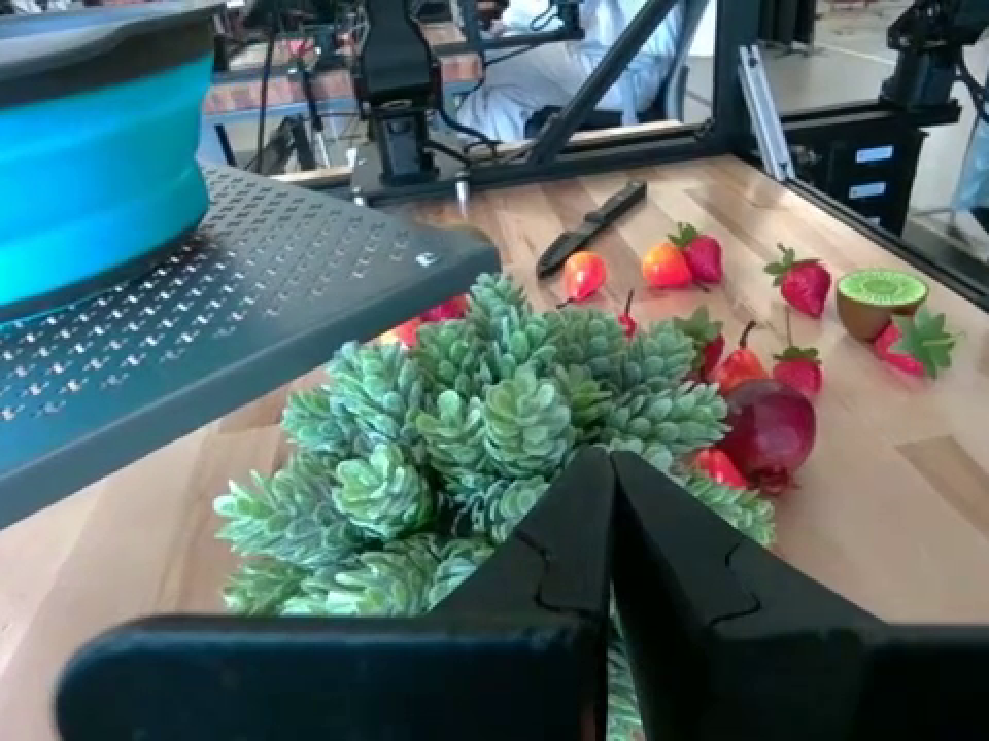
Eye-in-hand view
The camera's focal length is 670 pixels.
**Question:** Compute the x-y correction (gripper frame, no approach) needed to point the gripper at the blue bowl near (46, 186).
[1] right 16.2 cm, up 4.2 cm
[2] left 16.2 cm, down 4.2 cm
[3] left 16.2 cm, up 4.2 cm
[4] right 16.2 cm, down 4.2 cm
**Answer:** 3

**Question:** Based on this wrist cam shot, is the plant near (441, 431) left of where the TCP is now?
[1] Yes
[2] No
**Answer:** 1

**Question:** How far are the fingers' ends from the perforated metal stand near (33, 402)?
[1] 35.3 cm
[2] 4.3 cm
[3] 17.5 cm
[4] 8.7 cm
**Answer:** 3

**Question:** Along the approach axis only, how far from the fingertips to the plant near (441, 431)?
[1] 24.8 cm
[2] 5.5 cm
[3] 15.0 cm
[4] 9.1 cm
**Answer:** 2

